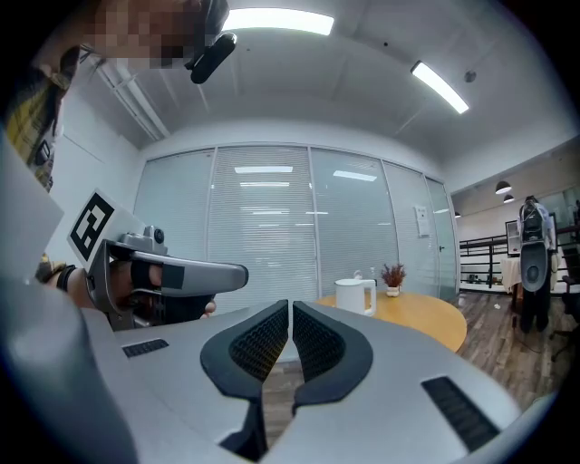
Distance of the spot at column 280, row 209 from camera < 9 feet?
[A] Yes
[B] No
A
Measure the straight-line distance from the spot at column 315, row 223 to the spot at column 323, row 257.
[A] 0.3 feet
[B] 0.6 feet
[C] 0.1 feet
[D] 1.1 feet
D
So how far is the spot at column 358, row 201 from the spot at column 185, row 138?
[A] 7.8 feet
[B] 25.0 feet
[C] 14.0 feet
A
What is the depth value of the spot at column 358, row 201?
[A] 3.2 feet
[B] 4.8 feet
B
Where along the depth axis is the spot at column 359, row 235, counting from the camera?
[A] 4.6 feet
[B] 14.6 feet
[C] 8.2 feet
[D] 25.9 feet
A
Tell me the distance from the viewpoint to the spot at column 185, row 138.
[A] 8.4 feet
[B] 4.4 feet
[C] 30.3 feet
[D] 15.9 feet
B
